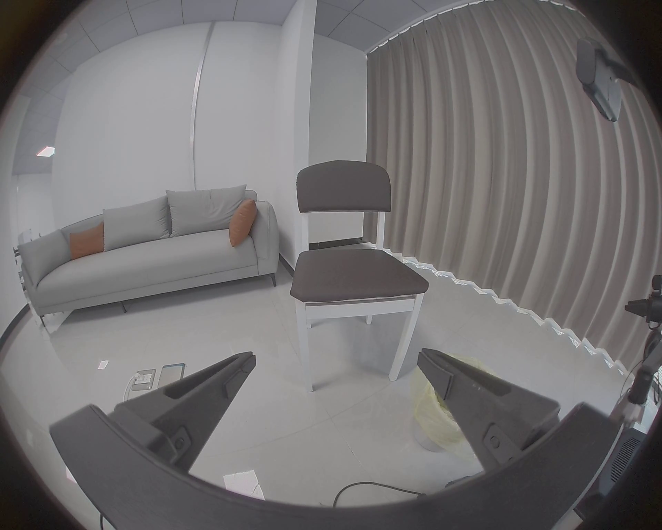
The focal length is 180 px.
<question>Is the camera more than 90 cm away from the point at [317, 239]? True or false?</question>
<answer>true</answer>
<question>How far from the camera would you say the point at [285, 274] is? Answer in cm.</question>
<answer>156.9 cm</answer>
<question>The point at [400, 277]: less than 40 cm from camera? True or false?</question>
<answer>false</answer>
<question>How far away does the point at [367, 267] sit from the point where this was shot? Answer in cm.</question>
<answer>55.7 cm</answer>
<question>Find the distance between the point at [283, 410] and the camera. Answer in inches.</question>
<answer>19.9 in</answer>
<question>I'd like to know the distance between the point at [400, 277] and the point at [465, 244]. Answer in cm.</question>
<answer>127.7 cm</answer>
